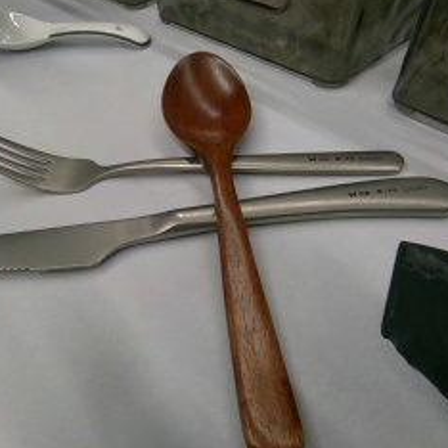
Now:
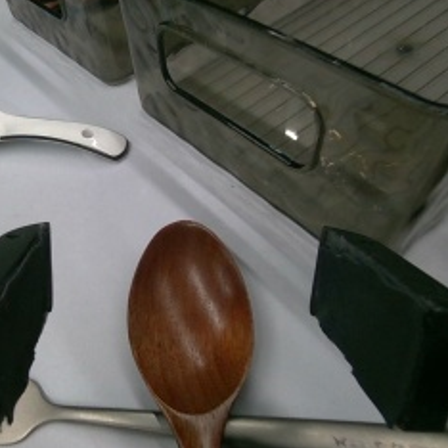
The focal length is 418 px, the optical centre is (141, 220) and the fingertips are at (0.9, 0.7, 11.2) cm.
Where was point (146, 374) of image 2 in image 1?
[174, 129]
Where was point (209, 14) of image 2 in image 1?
out of view
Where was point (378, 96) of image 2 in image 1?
out of view
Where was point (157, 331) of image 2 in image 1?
[184, 102]
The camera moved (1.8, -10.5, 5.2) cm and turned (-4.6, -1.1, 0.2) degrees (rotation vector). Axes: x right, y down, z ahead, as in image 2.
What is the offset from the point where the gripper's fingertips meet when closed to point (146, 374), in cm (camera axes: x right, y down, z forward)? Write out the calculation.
Match in image 1: (174, 129)
Lens distortion: small
Without the rotation = (174, 129) rotated by (4.6, 1.1, -0.2) degrees = (182, 93)
Shift in y = 93 - 374 = -281 px
Pixels from centre = 93 - 220 = -127 px
Depth = (focal length · move down - pixels from centre · move ahead) / shift = (418 · (-10.5) - (-127) · 5.2) / (-281) = (-4389 - (-660.4)) / (-281) = -3728.6 / (-281) = 13.3 cm
Right of the camera = (x - centre x) · depth / focal length = (146 - 141) · 13.3 / 418 = 0.2 cm
Down from the camera = (y - centre y) · depth / focal length = (374 - 220) · 13.3 / 418 = 4.9 cm
From the fingertips = (right, down, depth) - fingertips = (0.2, 4.9, 13.3) - (0.9, 0.7, 11.2) = (-0.7, 4.2, 2.1) cm
If I closed now, would that point be between the fingertips? no
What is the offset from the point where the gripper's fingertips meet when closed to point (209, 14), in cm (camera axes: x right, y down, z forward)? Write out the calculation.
Match in image 1: out of view, so can't triangulate
Depth by eye ≈ 13.8 cm
Right of the camera = (x - centre x) · depth / focal length = (209 - 141) · 13.8 / 418 = 2.2 cm
Down from the camera = (y - centre y) · depth / focal length = (14 - 220) · 13.8 / 418 = -6.8 cm
From the fingertips = (right, down, depth) - fingertips = (2.2, -6.8, 13.8) - (0.9, 0.7, 11.2) = (1.3, -7.5, 2.6) cm
If I closed now, would that point be between the fingertips? no
